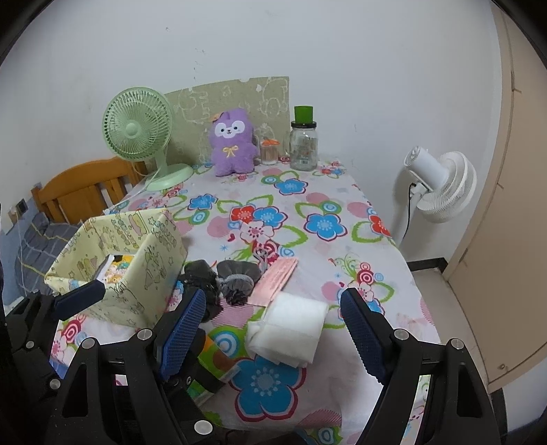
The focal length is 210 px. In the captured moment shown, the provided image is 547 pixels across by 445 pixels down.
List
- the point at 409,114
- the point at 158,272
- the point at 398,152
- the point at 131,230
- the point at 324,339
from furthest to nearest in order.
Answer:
the point at 398,152
the point at 409,114
the point at 131,230
the point at 158,272
the point at 324,339

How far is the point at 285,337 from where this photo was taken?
8.07 inches

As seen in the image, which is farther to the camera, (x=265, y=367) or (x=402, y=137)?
(x=402, y=137)

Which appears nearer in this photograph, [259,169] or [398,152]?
[259,169]

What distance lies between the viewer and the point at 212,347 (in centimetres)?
19.4

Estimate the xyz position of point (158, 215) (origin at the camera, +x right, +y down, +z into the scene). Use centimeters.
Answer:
(-17.7, -1.3, 29.7)

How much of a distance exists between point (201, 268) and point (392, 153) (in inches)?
30.98

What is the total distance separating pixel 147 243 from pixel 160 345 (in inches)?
8.10

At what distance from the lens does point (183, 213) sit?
466mm

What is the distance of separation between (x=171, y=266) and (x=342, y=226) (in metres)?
0.310

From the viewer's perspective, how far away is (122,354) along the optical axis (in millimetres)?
58

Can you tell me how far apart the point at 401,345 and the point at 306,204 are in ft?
1.343

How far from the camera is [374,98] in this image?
23.53 inches

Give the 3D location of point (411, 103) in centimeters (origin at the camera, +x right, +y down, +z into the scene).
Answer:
(51.5, -45.3, 58.7)

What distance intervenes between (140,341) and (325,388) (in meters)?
0.199

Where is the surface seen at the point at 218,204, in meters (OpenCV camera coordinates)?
(-0.125, -0.041, 0.482)

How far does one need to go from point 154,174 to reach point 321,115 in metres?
0.598

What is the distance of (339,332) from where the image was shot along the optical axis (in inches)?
8.93

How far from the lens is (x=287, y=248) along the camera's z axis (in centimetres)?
35.4

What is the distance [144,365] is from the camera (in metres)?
0.053

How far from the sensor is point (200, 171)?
2.200 feet

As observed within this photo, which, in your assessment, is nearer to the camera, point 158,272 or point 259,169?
point 158,272

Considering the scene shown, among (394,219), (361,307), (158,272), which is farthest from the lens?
(394,219)
